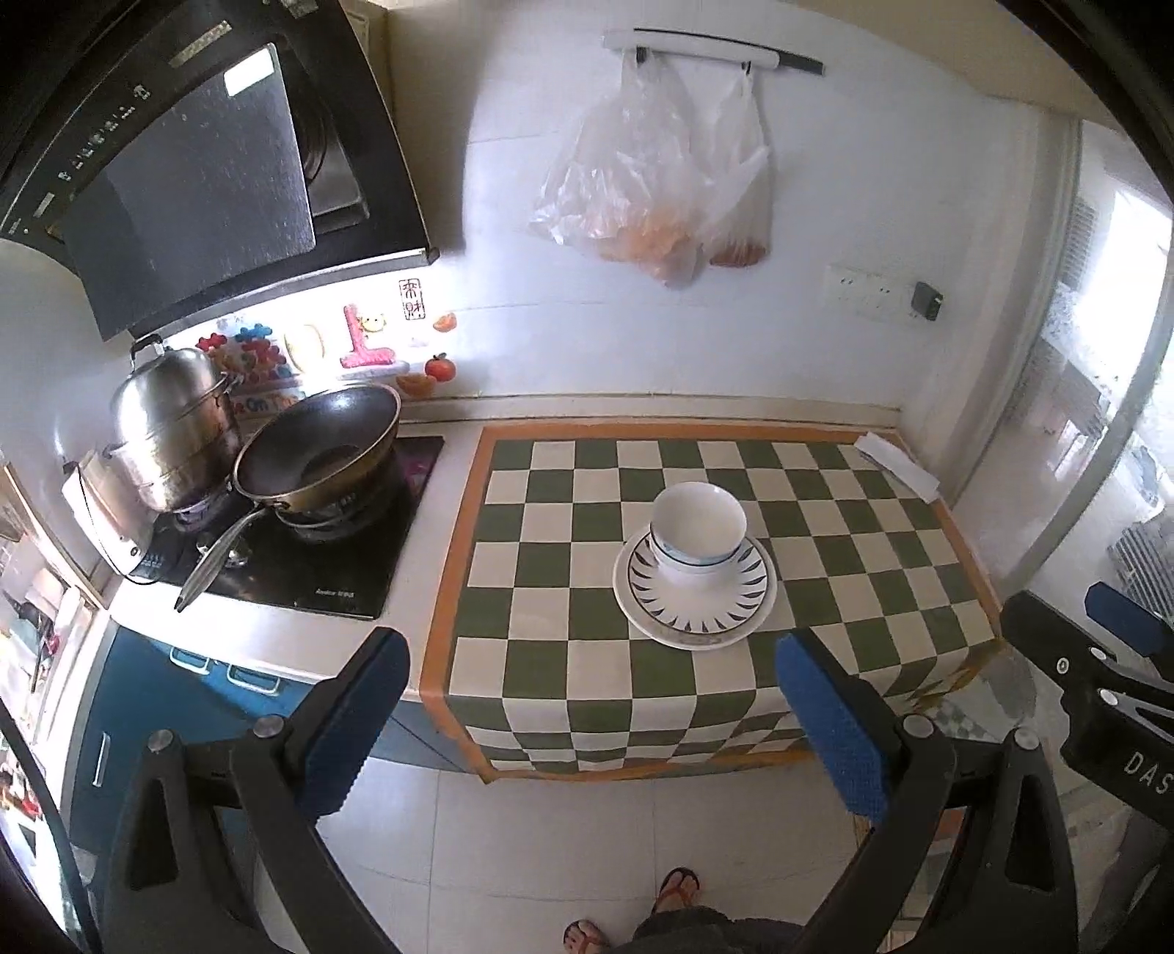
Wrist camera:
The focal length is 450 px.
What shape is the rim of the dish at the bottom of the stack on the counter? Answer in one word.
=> Round
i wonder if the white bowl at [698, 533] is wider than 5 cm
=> Yes
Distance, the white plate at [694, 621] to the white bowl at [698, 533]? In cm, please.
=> Approx. 10.5 cm
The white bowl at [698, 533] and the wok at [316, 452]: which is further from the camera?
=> The wok
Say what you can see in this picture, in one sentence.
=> A kitchen counter with a green-and-cream checked cloth holds a stack of bowls and plates, next to a black stove with a wok and a steel pot, with plastic bags hanging on the wall and blue-padded gripper fingers in the foreground.
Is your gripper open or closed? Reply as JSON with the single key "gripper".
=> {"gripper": "open"}
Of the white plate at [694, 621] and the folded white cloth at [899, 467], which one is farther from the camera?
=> The folded white cloth
